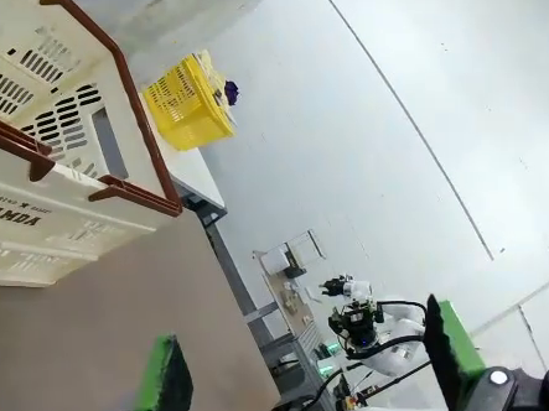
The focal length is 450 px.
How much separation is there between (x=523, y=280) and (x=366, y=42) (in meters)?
2.570

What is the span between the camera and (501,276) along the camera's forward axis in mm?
3434

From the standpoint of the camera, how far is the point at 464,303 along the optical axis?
3512 millimetres

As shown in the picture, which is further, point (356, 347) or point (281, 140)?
point (281, 140)

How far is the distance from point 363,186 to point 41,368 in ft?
11.936

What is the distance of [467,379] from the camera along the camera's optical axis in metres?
0.099

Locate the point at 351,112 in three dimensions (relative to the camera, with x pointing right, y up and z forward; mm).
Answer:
(696, 847, 3984)

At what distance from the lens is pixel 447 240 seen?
11.853 ft

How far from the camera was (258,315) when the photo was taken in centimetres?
265.5

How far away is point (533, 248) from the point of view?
336.5 centimetres

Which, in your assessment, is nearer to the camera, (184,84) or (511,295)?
(184,84)

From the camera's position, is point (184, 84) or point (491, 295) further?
point (491, 295)

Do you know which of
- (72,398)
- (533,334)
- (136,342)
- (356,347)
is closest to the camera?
(72,398)

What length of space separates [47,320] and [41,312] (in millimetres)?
12

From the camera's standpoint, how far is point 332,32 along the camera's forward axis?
4101 millimetres

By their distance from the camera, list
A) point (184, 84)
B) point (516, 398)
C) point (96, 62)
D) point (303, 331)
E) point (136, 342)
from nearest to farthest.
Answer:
point (516, 398) → point (96, 62) → point (136, 342) → point (184, 84) → point (303, 331)

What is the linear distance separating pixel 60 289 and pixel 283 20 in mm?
4240

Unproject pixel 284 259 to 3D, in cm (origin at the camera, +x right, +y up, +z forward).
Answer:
(6.0, -32.6, 270.6)

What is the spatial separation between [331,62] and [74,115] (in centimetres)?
383.6

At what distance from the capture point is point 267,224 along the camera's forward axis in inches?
162.61

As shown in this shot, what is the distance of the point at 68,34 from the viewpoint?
465mm

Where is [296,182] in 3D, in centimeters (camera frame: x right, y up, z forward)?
(20.2, 20.8, 407.7)

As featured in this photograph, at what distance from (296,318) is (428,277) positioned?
1.555 metres
